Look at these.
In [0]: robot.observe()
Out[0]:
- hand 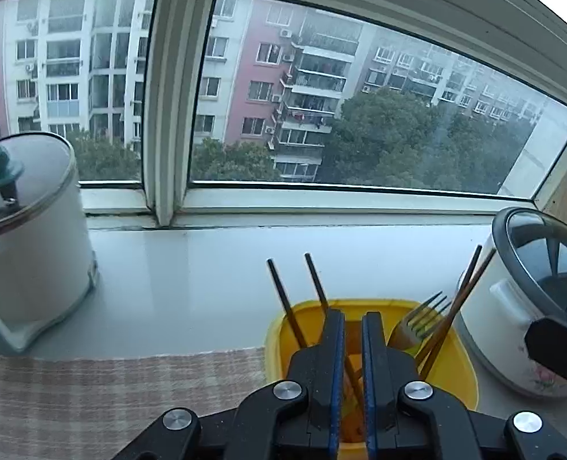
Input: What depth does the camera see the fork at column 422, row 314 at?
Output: Approximately 25.6 cm.
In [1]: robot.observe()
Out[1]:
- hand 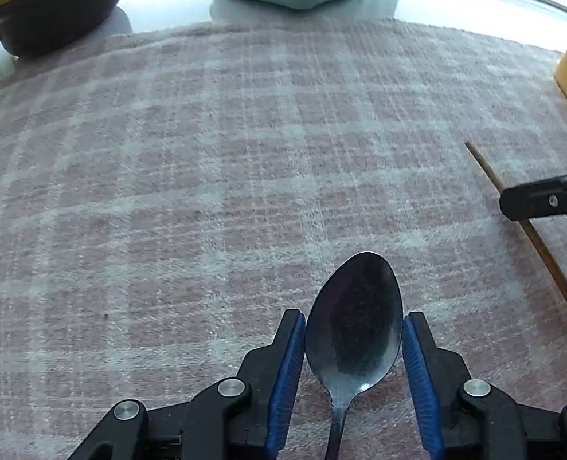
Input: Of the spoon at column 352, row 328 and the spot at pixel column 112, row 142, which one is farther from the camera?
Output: The spot at pixel column 112, row 142.
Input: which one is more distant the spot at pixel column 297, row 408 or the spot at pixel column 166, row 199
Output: The spot at pixel column 166, row 199.
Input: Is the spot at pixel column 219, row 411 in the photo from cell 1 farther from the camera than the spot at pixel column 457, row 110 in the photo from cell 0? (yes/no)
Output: No.
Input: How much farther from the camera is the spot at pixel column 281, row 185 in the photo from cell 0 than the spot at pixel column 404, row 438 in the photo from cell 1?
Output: 44.8 cm.
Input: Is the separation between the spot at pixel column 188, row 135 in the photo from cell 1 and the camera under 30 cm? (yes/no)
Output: Yes.
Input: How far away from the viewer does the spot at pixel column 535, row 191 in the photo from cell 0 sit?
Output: Approximately 75.4 cm.
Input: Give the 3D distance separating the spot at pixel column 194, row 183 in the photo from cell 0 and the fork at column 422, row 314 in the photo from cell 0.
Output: Approximately 38.6 cm.
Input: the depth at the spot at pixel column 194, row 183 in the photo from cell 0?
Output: Approximately 52.2 cm.
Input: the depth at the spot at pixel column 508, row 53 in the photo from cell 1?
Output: Approximately 28.2 cm.
